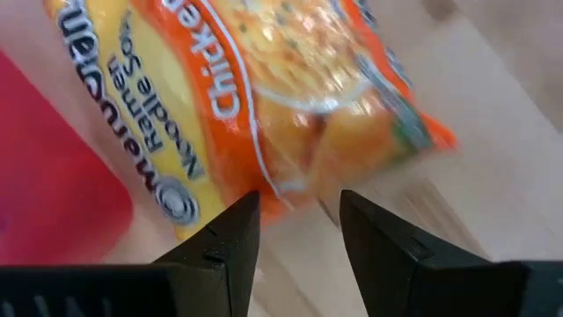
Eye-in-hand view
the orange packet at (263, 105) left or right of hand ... left
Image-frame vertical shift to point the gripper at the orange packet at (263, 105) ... up
